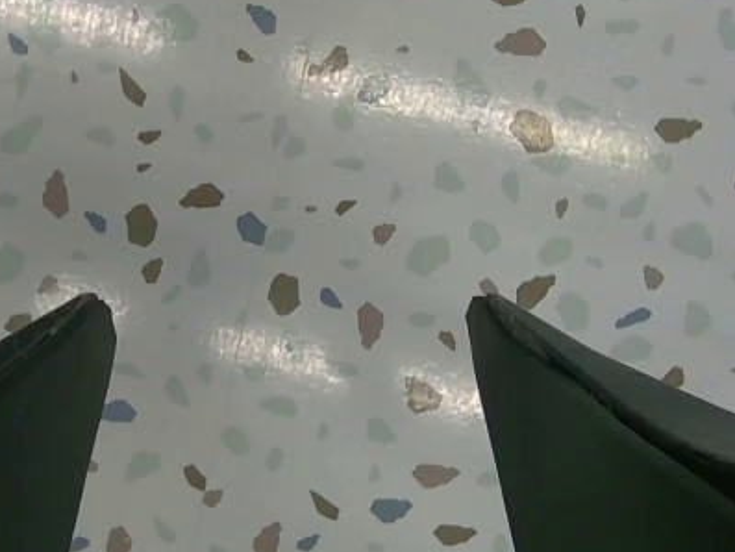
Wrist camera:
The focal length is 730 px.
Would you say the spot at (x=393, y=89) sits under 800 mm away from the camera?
yes

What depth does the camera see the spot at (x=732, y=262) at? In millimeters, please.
337

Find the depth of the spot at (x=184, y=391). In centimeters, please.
33.4

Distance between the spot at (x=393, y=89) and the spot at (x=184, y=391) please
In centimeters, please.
16.6

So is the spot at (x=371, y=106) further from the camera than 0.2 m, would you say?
yes

